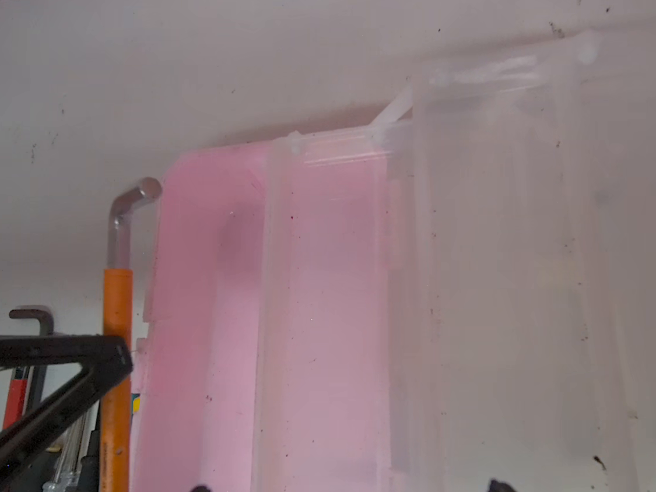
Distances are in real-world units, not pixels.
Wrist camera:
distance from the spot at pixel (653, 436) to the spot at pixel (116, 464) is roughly 29 cm
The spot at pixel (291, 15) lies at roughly 39 cm from the camera.
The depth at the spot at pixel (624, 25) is 30 cm.
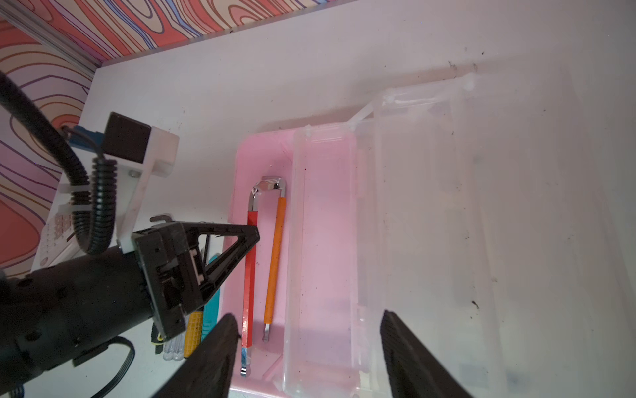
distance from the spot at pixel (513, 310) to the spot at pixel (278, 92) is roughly 42 cm
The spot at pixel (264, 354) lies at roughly 28 cm from the camera.
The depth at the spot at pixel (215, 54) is 47 cm.
